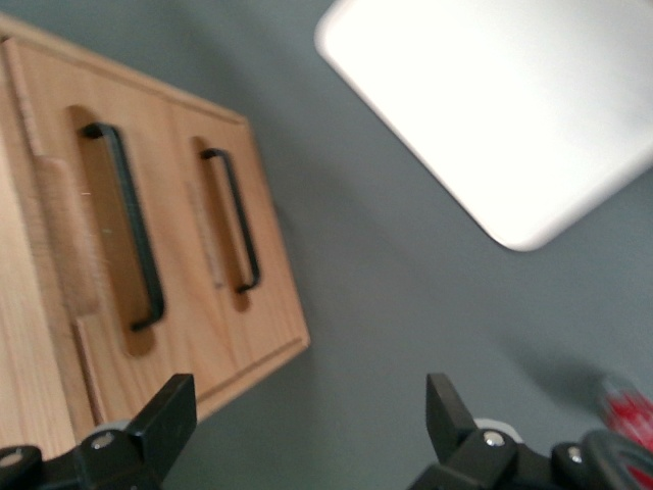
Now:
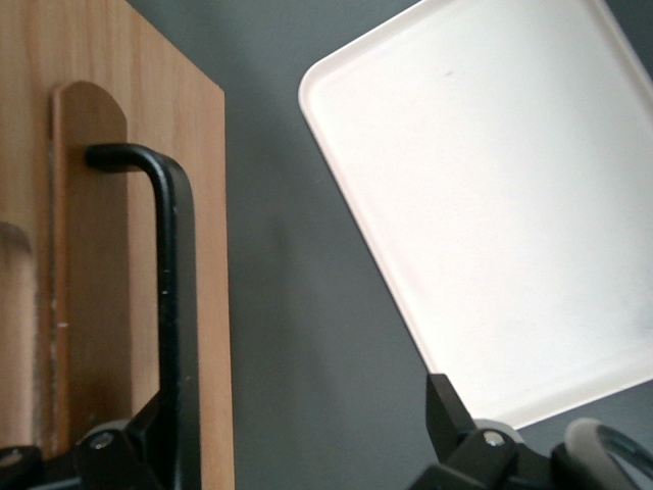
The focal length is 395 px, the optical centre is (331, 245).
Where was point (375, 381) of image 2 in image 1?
[436, 238]
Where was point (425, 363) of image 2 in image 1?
[471, 213]
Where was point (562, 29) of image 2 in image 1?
out of view
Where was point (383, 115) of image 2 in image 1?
[391, 37]
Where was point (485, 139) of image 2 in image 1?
[473, 25]
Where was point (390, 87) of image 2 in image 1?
[390, 13]
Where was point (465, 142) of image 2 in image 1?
[459, 33]
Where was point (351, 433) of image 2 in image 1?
[427, 283]
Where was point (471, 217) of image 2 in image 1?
[478, 89]
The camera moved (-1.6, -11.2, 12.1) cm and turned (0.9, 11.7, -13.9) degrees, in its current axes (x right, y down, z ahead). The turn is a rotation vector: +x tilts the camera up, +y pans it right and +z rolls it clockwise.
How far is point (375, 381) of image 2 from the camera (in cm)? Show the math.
In image 1: (436, 238)
Lens distortion: small
Without the rotation = (436, 238) rotated by (-0.9, -11.7, 13.9) degrees = (352, 259)
Disparity in y = 259 − 381 = -122 px
Pixels from centre = 259 − 245 = 14 px
Depth = (focal length × move down − pixels from centre × move ahead) ÷ disparity = (395 × (-11.2) − 14 × 12.1) ÷ (-122) = (-4424 − 169.4) ÷ (-122) = -4593.4 ÷ (-122) = 37.7 cm
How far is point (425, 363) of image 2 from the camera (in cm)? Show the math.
In image 1: (471, 213)
Lens distortion: small
Without the rotation = (471, 213) rotated by (-0.9, -11.7, 13.9) degrees = (389, 244)
Disparity in y = 244 − 363 = -119 px
Pixels from centre = 244 − 245 = -1 px
Depth = (focal length × move down − pixels from centre × move ahead) ÷ disparity = (395 × (-11.2) − (-1) × 12.1) ÷ (-119) = (-4424 − (-12.1)) ÷ (-119) = -4411.9 ÷ (-119) = 37.1 cm
